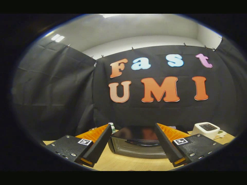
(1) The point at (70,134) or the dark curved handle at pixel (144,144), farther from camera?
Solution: The point at (70,134)
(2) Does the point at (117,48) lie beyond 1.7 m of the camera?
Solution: No
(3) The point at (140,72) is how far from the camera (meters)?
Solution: 0.921 m
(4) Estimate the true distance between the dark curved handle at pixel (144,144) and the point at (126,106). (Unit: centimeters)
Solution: 69.4 cm
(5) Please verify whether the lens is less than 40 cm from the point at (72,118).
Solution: No
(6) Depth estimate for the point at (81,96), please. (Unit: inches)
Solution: 43.5 in
